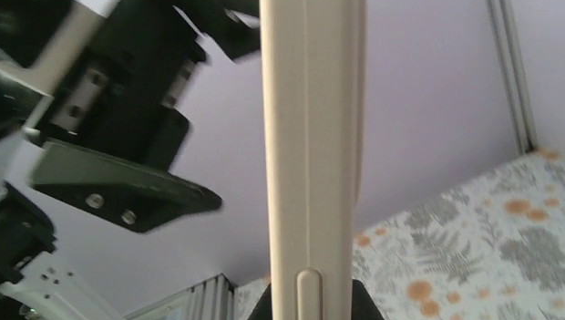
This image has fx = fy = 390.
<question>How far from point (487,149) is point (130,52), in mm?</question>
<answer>Around 803 mm, point to point.</answer>
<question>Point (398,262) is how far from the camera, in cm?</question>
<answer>Roughly 68.1 cm.</answer>
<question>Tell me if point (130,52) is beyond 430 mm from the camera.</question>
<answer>no</answer>
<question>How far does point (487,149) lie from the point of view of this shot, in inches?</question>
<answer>I'd estimate 32.0 in.</answer>
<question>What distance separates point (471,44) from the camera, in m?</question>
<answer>It's 0.725 m away.</answer>
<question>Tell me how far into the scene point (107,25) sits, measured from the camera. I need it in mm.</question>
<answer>Its depth is about 200 mm.</answer>
